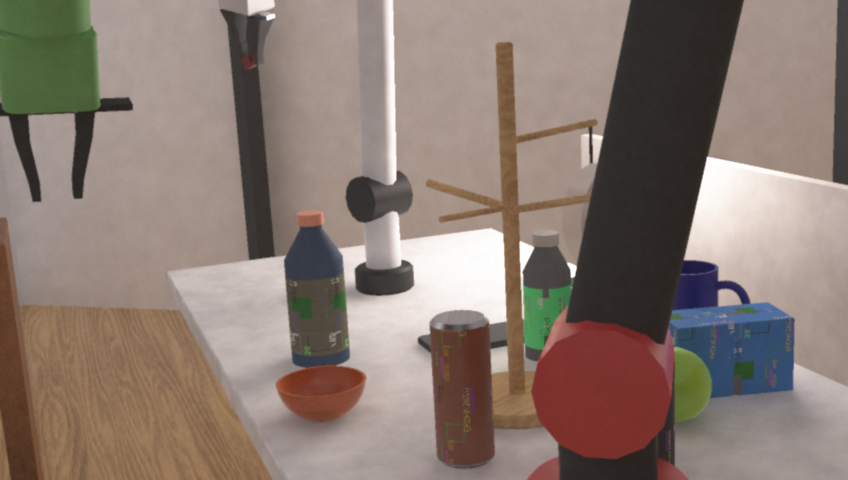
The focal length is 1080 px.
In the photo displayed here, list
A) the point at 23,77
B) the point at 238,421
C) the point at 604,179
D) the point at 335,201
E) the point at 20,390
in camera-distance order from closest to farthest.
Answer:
the point at 604,179 < the point at 23,77 < the point at 20,390 < the point at 238,421 < the point at 335,201

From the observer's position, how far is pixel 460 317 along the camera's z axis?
955 mm

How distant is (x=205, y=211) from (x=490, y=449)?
3559mm

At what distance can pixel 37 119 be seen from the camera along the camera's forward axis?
14.820ft

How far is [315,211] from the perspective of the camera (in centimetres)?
125.3

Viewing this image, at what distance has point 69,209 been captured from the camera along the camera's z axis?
4.572 m

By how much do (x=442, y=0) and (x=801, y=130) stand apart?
132.9cm

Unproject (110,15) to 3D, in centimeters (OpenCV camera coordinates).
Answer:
(-124.7, -89.3, 431.0)

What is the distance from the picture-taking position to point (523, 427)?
1042 millimetres

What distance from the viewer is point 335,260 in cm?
123.8

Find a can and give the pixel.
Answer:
(462, 388)

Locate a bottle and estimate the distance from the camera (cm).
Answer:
(316, 296), 123.3 cm

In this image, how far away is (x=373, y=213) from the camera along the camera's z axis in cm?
151.1

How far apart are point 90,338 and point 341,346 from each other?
3.184 metres

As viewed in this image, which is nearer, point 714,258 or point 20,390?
point 714,258

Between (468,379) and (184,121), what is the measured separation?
357.2cm

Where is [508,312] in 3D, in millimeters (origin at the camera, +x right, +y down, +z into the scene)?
(84, 72, 1079)

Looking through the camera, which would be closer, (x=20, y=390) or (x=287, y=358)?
(x=287, y=358)

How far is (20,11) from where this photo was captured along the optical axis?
811mm
